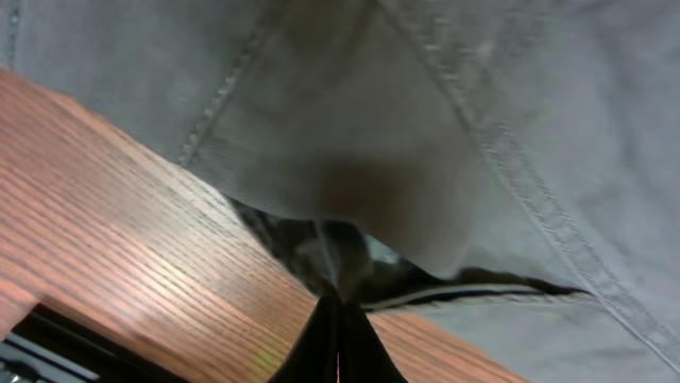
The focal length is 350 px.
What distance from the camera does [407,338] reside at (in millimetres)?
189

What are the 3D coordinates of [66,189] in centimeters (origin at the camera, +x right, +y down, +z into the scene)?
(-12.4, -0.1, 15.4)

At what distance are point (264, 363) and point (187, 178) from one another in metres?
0.127

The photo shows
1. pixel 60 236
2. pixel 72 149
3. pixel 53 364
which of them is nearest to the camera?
pixel 72 149

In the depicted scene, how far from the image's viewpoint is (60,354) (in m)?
0.192

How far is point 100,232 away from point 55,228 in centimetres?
2.2

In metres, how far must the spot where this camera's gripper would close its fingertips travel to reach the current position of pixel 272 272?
0.083

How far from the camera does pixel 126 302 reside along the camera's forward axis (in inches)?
7.45

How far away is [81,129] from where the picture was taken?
0.138 meters

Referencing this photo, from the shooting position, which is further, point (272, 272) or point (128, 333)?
point (128, 333)

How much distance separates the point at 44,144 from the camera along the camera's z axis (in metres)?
0.143

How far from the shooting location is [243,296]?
0.180 meters

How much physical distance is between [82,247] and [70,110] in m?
0.073

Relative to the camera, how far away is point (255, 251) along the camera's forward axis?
0.164 m

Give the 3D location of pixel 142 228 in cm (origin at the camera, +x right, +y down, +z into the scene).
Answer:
(-9.4, 1.7, 16.2)

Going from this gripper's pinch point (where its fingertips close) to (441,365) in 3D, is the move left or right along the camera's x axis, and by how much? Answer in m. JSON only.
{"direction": "right", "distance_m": 0.059}

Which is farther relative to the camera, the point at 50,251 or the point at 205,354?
the point at 205,354

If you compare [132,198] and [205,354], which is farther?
[205,354]

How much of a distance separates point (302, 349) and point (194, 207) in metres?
0.109

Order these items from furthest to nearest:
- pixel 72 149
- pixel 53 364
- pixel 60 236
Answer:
pixel 53 364 → pixel 60 236 → pixel 72 149

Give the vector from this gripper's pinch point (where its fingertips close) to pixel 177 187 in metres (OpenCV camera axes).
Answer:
(-0.070, -0.036, 0.054)

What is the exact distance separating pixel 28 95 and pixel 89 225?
0.061 m

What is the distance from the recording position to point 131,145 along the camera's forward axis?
0.461ft

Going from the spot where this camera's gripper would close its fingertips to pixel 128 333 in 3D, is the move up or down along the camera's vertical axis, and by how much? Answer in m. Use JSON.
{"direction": "down", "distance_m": 0.050}

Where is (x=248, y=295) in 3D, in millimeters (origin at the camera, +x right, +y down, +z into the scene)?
(-49, 53, 180)

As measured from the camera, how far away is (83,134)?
0.139 metres

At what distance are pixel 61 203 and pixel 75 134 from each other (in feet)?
0.132
